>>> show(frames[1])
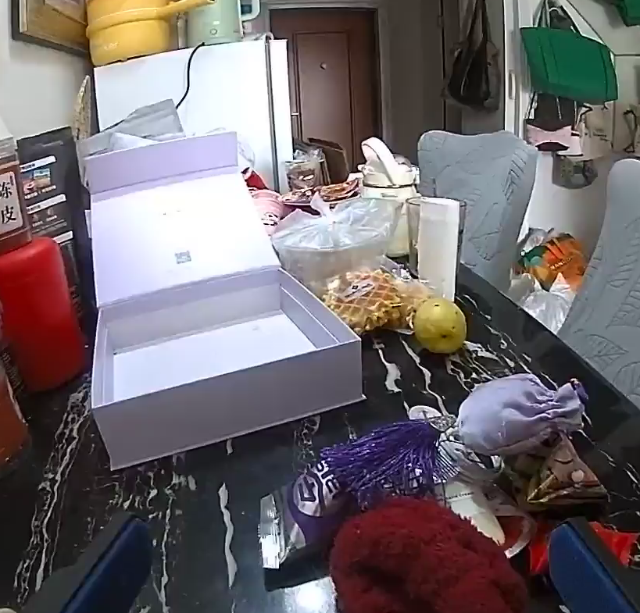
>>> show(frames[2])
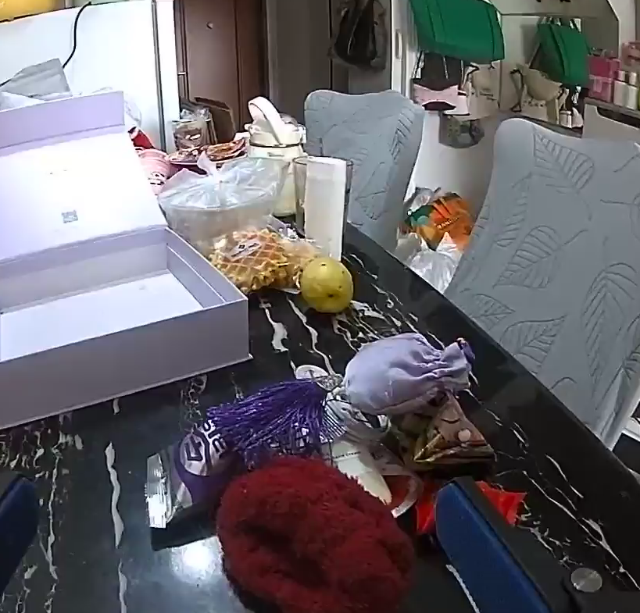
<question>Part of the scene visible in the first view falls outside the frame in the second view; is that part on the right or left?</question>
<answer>left</answer>
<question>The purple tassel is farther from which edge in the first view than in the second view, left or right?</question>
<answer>left</answer>
